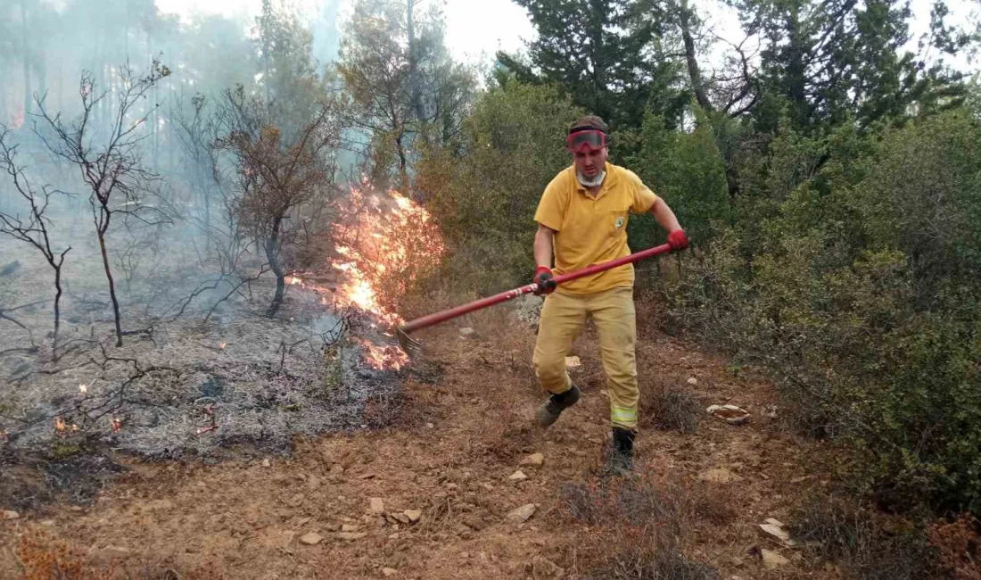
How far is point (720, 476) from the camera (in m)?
3.641
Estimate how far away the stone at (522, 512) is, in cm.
326.4
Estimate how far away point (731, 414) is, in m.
4.676
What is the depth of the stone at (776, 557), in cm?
276.4
